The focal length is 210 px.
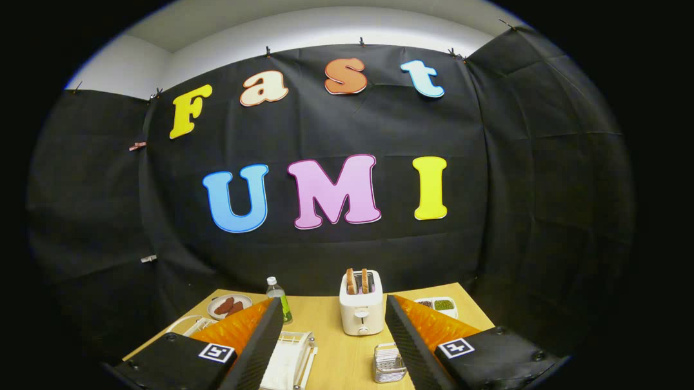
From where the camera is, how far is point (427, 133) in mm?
840

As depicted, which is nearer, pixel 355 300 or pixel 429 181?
pixel 355 300

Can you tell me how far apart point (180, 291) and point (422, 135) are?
1.53 meters

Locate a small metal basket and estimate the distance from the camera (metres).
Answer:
(388,363), 0.309 metres

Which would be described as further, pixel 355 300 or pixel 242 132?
pixel 242 132

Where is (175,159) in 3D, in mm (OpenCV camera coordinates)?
(-839, -233, 776)

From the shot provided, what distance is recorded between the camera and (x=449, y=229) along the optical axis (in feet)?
2.81

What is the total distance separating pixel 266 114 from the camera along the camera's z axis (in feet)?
2.62

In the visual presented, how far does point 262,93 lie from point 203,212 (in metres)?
0.68

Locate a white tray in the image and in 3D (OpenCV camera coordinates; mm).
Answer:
[439, 305], at (324, 419, 572)

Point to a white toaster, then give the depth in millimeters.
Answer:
(361,302), 477 millimeters

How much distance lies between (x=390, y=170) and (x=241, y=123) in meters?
0.68

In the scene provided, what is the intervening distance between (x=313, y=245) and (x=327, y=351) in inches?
18.49

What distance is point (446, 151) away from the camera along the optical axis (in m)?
0.85

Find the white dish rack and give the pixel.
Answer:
(289, 363)

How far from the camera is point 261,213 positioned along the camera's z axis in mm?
798

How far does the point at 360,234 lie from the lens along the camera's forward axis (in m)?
0.82

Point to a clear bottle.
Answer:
(278, 297)

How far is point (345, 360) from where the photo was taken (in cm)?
38.3

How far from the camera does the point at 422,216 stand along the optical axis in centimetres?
84.1

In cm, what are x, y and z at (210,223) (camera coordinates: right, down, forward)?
(-61.1, 13.2, 79.8)

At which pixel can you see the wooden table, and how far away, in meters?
(336, 355), 0.407 meters
